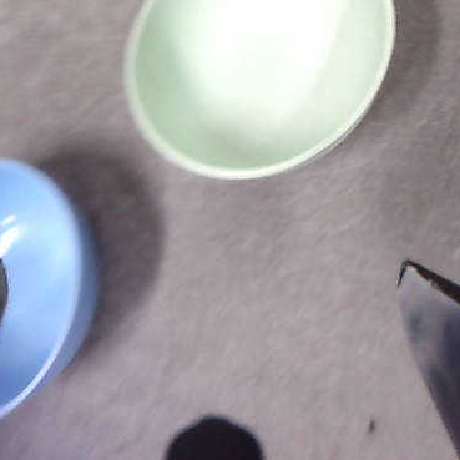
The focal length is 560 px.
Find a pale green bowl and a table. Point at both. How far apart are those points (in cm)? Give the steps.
Pale green bowl: pixel (261, 46), depth ≈ 33.3 cm
Table: pixel (296, 293), depth ≈ 29.2 cm
Offset across the image ≈ 13.8 cm
Depth offset = 33.3 - 29.2 = 4.1 cm
Total distance = √(offset across the image² + depth offset²) = √(13.8² + 4.1²) = 14.4 cm
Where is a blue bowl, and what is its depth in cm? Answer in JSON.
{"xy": [35, 298], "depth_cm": 34.7}
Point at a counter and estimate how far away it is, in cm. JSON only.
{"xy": [321, 281], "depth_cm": 28.9}
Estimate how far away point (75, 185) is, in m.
0.362
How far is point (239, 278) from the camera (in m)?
0.306
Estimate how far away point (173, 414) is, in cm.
30.0
